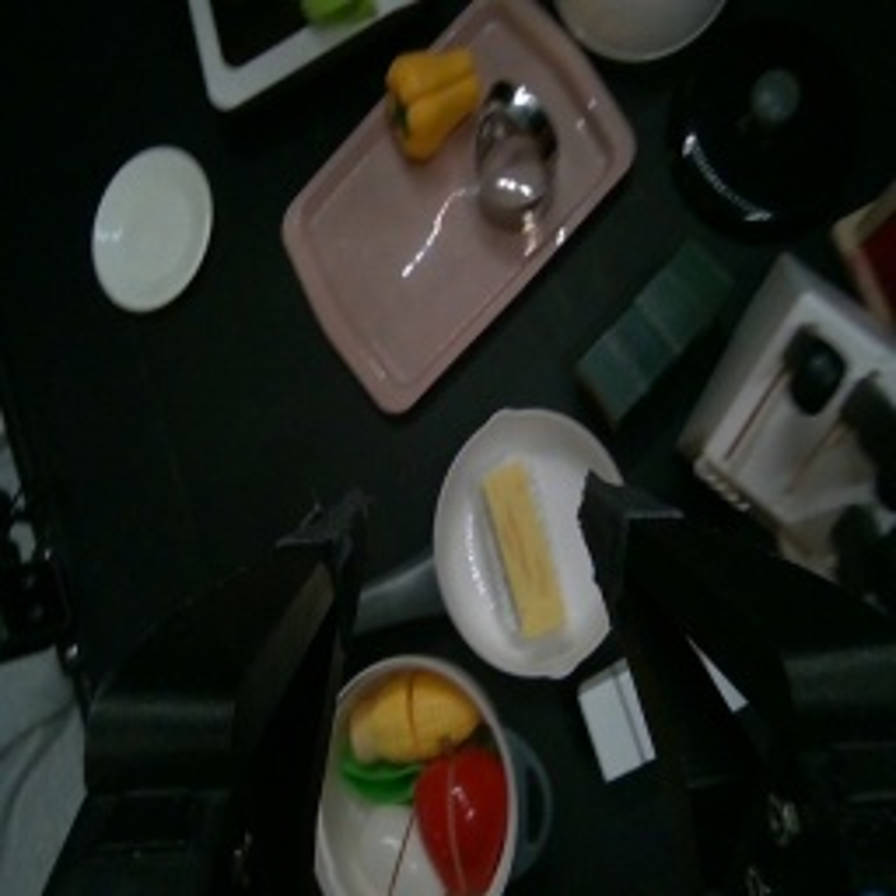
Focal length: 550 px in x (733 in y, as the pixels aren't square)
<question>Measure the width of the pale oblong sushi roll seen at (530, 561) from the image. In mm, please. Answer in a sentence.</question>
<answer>The real-world width of the pale oblong sushi roll seen at (530, 561) is close to 26 mm.</answer>
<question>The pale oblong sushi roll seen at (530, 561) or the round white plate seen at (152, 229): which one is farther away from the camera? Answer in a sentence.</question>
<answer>From the camera's viewpoint, the farther of the pale oblong sushi roll seen at (530, 561) and the round white plate seen at (152, 229) is the round white plate.</answer>
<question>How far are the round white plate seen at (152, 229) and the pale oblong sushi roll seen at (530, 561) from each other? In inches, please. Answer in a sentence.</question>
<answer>The vector from the round white plate seen at (152, 229) to the pale oblong sushi roll seen at (530, 561) has a length of 14.2 in.</answer>
